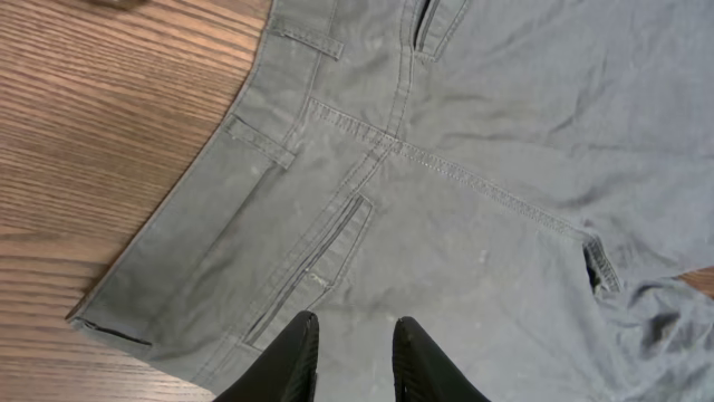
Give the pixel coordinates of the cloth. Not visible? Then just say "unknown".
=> (480, 145)
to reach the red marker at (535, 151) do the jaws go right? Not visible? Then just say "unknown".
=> unknown
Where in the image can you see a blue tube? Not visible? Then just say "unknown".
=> unknown
